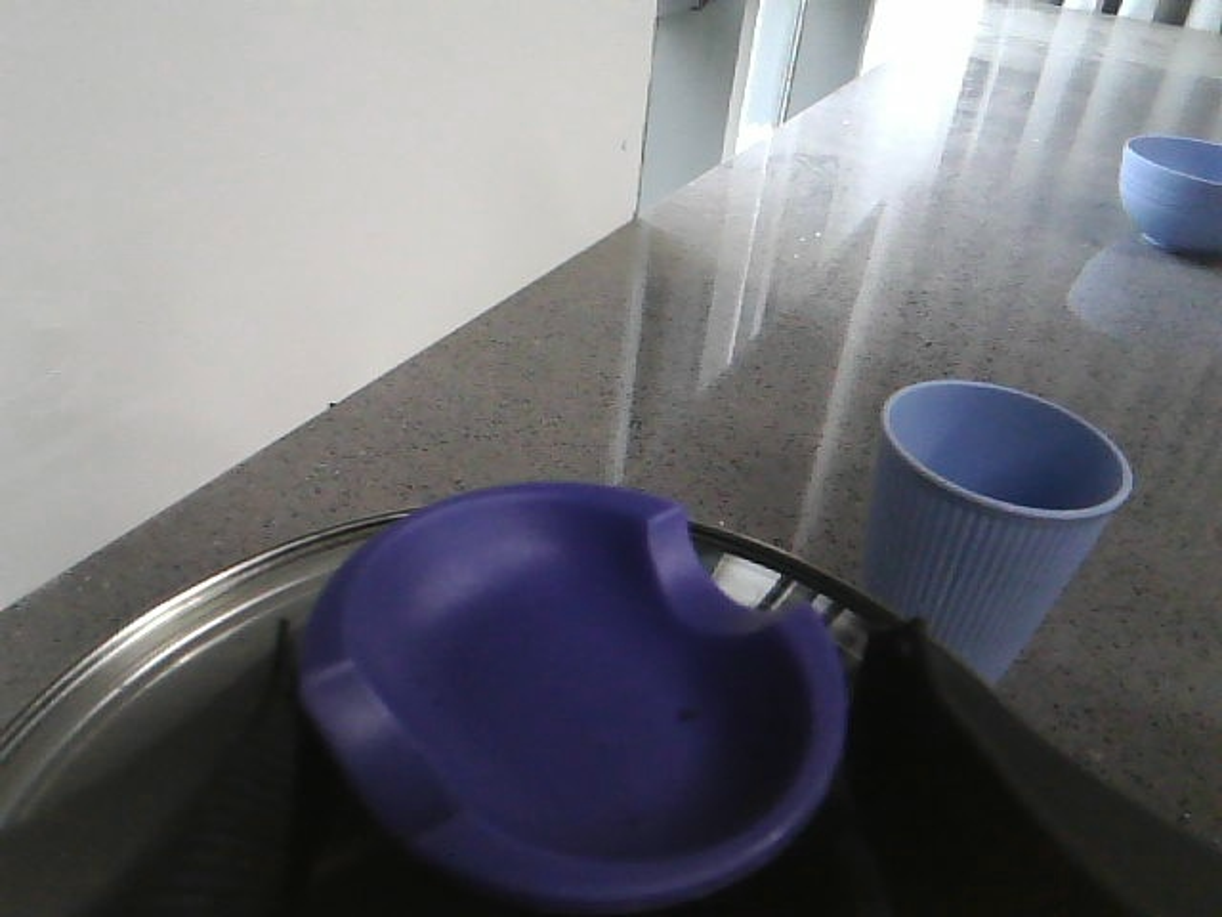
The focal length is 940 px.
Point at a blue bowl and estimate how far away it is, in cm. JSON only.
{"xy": [1175, 193], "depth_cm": 75.1}
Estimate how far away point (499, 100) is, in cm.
52.7
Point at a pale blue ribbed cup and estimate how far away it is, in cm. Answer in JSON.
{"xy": [991, 507], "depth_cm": 29.6}
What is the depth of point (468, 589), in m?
0.113
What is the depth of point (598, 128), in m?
0.644
